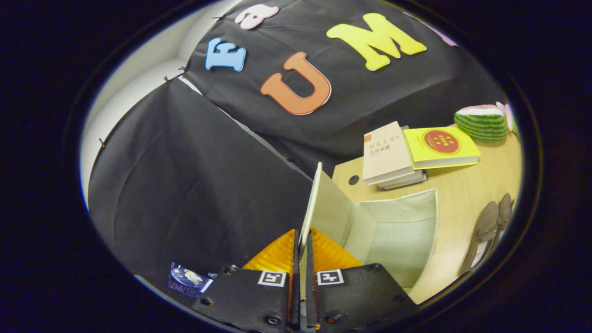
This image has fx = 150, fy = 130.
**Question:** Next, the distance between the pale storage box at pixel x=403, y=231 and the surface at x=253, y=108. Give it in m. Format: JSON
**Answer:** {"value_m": 0.942}

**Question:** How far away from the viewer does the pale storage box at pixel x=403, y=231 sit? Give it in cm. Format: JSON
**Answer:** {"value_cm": 32.9}

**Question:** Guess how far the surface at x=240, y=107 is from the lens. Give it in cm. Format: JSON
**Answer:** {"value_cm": 78.5}

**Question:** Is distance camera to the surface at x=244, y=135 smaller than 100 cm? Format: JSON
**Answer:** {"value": true}

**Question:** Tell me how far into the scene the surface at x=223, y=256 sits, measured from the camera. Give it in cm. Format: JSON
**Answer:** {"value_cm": 67.1}

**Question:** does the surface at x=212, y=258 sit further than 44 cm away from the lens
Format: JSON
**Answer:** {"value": true}

